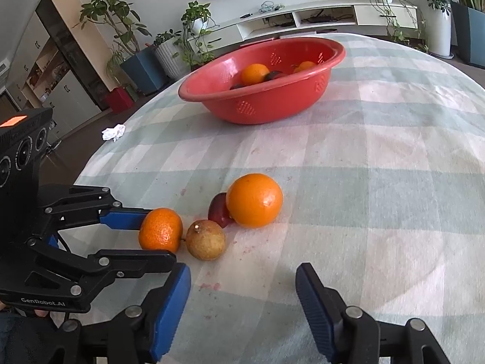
Turning the image 90 degrees clockwise, in which half would the white tissue land, top or bottom?
Answer: Top
If the image were mirrored left-to-right, which side would the small brown fruit located at column 206, row 239 be on relative to the white tissue, right or left?
Answer: Left
If both were identical tools, which would look larger to this wrist camera, the white tissue or the small brown fruit located at column 206, row 239?
Answer: The small brown fruit
If this image were a map with north pointing up, which of the white tissue or the small brown fruit located at column 206, row 239 would lie further north?
Answer: The white tissue
In a depth visualization where nearer surfaces are drawn brighter, which would appear brighter, the dark red oblong fruit located at column 218, row 213 or the white tissue?
Answer: The dark red oblong fruit
